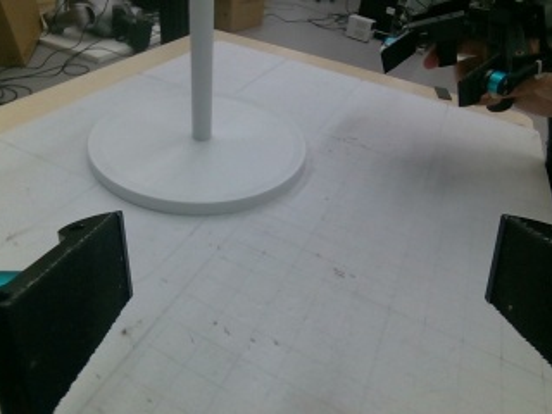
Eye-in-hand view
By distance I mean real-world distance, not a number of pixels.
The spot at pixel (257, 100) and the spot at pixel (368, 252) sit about 26.5 centimetres from each other.
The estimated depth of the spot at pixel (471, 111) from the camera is 53.1 centimetres.
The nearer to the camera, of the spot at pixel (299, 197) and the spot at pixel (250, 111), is the spot at pixel (299, 197).
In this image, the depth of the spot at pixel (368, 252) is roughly 29.0 centimetres.
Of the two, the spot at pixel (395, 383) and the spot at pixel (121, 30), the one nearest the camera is the spot at pixel (395, 383).
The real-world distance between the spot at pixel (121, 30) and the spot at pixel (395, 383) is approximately 240.8 centimetres.
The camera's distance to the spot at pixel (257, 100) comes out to 47.0 centimetres.
